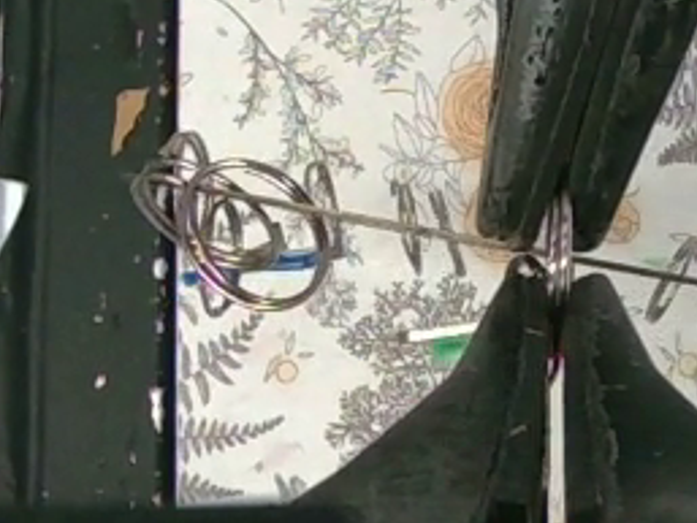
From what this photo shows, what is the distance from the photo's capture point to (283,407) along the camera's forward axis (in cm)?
42.2

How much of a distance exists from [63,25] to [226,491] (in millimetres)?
176

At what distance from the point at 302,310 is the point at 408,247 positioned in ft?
0.140

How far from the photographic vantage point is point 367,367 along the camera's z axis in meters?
0.419

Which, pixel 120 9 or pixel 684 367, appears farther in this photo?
pixel 120 9

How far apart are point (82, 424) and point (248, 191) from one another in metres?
0.097

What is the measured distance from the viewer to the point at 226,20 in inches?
17.15

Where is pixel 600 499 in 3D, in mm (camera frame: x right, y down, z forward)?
(17, 16, 79)

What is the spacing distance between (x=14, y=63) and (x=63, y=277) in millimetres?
80

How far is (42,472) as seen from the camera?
43.2cm

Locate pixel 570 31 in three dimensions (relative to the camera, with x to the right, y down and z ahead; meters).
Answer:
(0.024, -0.024, 0.121)

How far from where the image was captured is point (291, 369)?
16.64 inches

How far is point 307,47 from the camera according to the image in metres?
0.431

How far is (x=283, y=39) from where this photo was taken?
0.432 meters

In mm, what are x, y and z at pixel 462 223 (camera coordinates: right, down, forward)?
(41, -14, 417)

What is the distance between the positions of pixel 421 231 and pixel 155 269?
0.308ft

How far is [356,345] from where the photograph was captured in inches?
16.52

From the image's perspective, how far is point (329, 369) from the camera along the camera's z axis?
42.1 cm

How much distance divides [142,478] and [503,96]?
0.322m
